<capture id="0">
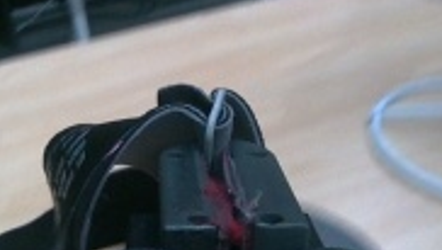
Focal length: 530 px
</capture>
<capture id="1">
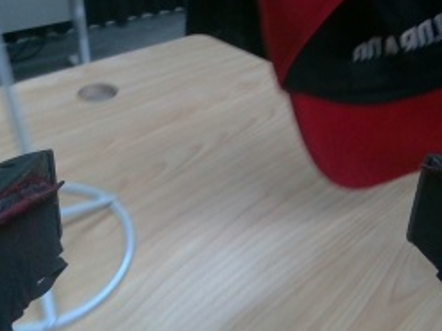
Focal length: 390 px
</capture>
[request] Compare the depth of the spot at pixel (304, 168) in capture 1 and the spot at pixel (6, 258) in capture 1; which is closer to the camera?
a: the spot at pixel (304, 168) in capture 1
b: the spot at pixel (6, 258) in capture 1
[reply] b
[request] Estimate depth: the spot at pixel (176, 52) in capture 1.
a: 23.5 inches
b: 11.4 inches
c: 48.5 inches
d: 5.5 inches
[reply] a
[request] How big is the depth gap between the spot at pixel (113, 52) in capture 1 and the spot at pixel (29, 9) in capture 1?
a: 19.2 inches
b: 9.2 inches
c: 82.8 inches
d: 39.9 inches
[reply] a
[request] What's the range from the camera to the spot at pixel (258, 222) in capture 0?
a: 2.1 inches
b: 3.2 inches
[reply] b
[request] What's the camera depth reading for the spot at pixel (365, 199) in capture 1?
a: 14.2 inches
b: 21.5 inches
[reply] a
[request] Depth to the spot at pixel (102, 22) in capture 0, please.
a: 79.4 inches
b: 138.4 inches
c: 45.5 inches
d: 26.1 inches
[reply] a
